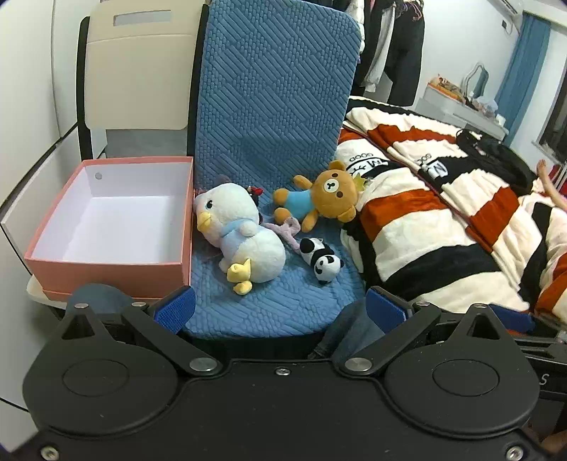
Which way should the wrist camera pan, right or left, to push the pink box at (119, 225) out of the image soonest?
Options: left | right
right
If a zoomed-in crop is centered on the white duck plush at (227, 212) and I want it on the small panda plush at (318, 253) instead, which way do I slide the crop, right or left?
Options: left | right
right
After rotating the image a quarter turn to the right, would the small panda plush at (318, 253) sit above or below the white duck plush at (227, 212)?
Options: above | below
below
